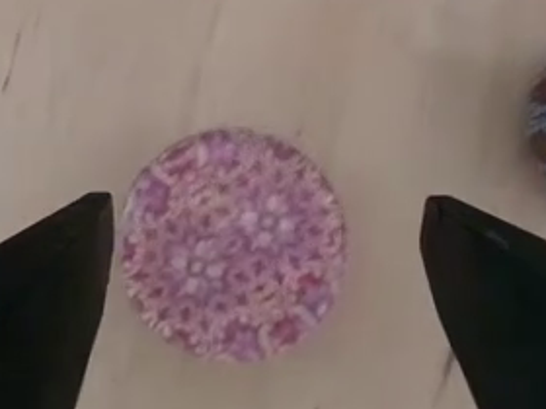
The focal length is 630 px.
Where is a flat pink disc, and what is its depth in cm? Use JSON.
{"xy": [233, 240], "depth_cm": 17.2}
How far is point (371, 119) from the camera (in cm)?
21.5
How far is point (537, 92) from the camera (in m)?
0.191
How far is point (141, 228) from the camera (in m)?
0.177
